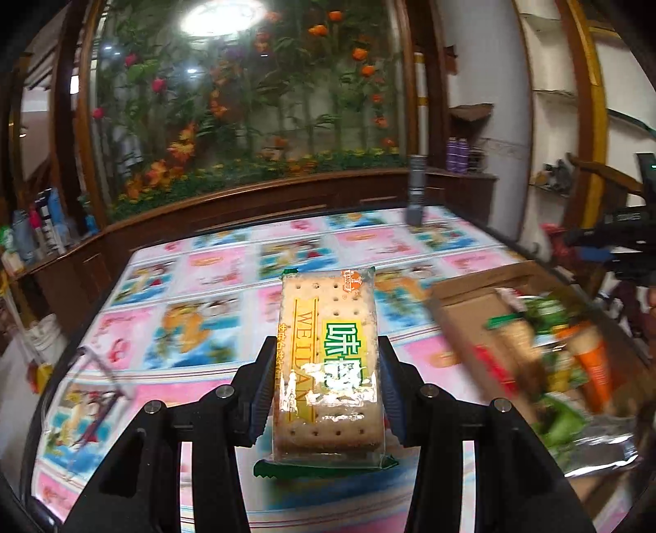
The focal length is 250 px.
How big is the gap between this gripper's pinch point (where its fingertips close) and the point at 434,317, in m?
0.177

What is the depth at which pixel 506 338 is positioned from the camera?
0.208 metres

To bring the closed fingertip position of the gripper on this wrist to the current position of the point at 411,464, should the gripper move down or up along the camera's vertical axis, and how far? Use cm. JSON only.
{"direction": "down", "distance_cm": 10.3}

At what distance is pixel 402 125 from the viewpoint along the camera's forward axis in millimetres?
1250

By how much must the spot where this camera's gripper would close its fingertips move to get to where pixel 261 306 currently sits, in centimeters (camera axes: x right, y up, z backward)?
(-8.4, -0.4, -18.4)

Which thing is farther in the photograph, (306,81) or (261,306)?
(306,81)

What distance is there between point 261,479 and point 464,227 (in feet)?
1.896

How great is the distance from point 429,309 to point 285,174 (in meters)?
1.122

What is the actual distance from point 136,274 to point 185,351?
29.3cm

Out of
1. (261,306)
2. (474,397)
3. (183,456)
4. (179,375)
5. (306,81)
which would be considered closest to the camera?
(183,456)

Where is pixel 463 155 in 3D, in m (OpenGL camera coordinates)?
(0.814, 0.722, -1.220)

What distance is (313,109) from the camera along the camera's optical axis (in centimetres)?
111.1

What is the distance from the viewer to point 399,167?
1.322 meters

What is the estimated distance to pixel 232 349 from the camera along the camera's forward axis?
251mm

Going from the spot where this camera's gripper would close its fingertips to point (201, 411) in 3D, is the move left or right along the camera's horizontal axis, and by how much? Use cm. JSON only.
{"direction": "left", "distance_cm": 3.9}

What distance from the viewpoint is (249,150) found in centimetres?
111.8

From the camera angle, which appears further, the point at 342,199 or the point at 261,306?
the point at 342,199

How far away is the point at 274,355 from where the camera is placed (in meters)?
0.105

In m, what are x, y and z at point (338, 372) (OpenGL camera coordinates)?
(0.005, -0.041, -0.102)

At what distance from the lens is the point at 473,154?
4.276 feet

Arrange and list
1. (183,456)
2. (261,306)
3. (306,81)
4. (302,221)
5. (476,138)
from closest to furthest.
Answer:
(183,456) → (261,306) → (302,221) → (306,81) → (476,138)

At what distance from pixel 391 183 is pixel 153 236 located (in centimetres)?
132.0

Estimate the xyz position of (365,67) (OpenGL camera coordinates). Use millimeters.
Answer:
(215, 1160, -1029)

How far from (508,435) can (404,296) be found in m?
0.270

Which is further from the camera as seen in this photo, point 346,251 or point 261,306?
point 346,251

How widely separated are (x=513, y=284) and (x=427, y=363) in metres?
0.205

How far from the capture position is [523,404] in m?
0.152
